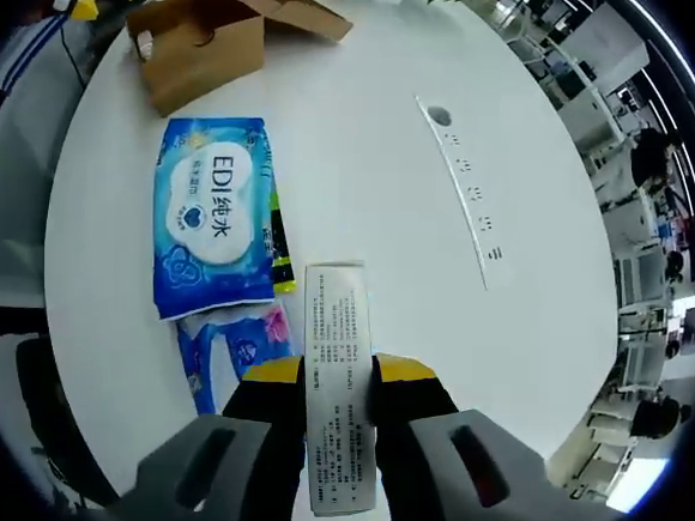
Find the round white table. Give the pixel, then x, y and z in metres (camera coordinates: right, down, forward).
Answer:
[434, 274], at (0.094, 0.016, 0.262)

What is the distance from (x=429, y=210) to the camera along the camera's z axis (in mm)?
275

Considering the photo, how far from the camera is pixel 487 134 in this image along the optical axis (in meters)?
0.33

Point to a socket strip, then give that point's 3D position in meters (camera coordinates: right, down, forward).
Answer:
(467, 191), at (0.158, -0.089, 0.296)

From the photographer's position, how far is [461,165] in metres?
0.30

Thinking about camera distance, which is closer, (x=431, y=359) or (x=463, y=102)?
(x=431, y=359)

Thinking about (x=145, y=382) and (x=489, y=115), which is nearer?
(x=145, y=382)

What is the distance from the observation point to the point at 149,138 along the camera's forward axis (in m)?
0.21

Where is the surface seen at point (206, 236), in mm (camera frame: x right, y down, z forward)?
(-108, -17, 172)

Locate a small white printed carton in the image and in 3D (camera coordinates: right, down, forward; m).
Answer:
(338, 377), at (-0.003, 0.047, 0.094)

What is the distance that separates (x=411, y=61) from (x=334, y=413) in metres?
0.48

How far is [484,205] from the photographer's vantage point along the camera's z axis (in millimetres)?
299

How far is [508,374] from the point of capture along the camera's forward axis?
0.881 feet

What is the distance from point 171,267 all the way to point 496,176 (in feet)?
1.35

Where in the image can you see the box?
(213,36)

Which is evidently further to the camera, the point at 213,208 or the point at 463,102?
the point at 463,102

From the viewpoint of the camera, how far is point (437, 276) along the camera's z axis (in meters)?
0.26

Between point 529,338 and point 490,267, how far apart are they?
135 mm

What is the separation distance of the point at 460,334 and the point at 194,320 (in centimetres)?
26.6

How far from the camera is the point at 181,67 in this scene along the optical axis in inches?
6.60

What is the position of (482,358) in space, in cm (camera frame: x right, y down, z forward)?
(16.5, 12.2, 26.1)
